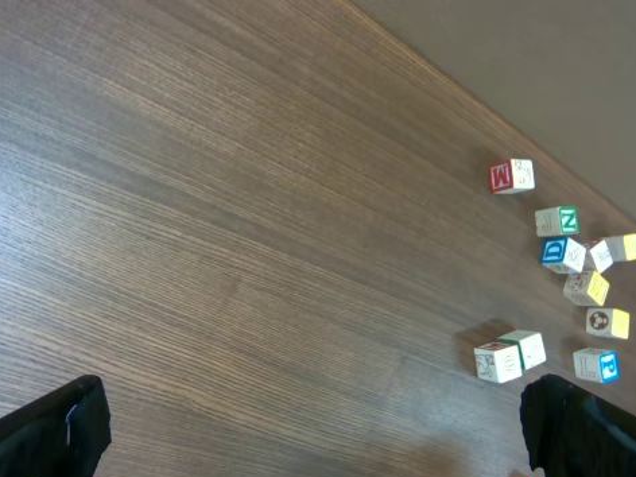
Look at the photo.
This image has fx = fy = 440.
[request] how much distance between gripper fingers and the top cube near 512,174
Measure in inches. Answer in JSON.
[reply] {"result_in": 16.0}
